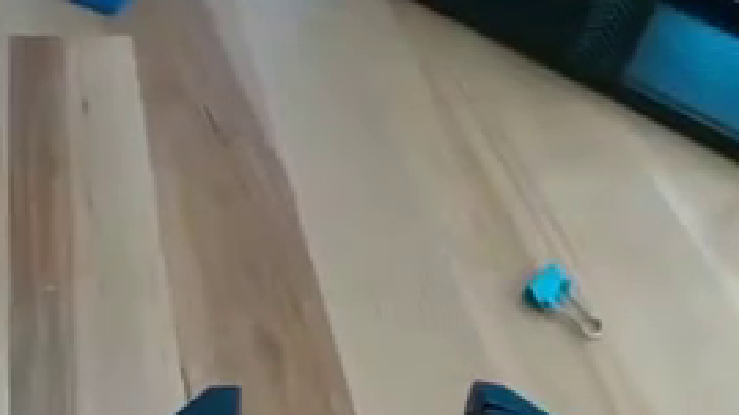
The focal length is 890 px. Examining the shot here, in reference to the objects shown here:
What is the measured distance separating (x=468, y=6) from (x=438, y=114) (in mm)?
64

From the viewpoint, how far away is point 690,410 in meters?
0.260

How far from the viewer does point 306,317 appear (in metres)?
0.253

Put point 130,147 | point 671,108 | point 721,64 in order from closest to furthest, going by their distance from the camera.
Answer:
point 130,147
point 671,108
point 721,64

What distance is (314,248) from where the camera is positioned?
0.274m

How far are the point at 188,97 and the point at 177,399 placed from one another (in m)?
0.124

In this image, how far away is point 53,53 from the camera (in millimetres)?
313

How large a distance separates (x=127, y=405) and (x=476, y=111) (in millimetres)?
178

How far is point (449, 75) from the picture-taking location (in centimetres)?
35.4

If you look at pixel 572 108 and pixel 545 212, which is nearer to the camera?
pixel 545 212

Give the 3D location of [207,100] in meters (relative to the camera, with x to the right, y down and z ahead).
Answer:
(-0.057, -0.037, 0.312)

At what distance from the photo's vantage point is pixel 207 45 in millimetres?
335

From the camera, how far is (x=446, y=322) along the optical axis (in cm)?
26.4

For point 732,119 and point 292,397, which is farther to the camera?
point 732,119

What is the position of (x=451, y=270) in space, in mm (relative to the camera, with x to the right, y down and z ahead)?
(25, 20, 279)

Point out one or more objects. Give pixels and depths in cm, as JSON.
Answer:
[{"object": "small blue clip", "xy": [553, 292], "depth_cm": 27.6}]

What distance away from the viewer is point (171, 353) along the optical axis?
0.235 metres

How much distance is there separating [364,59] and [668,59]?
0.129 metres
